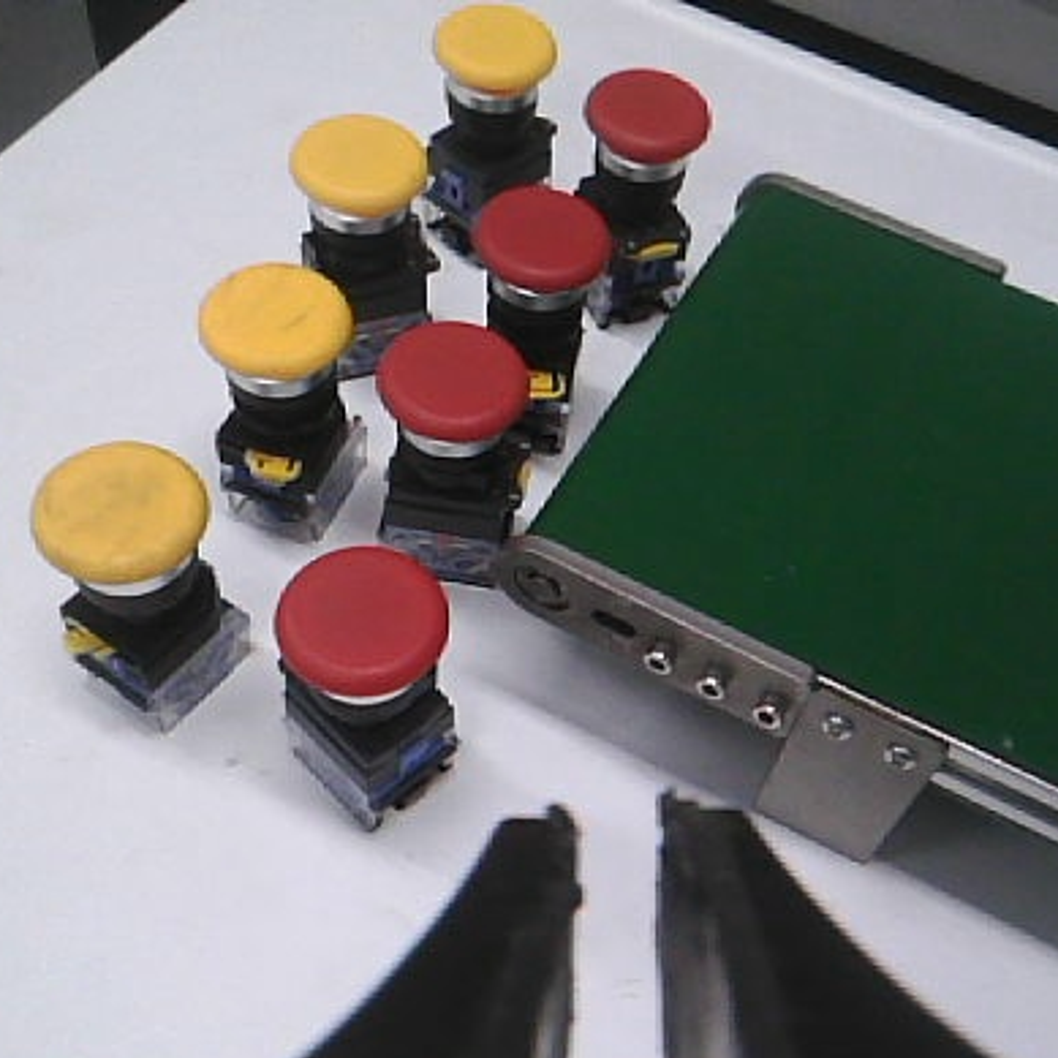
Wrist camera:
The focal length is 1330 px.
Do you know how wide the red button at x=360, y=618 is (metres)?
Just about 0.037 meters.
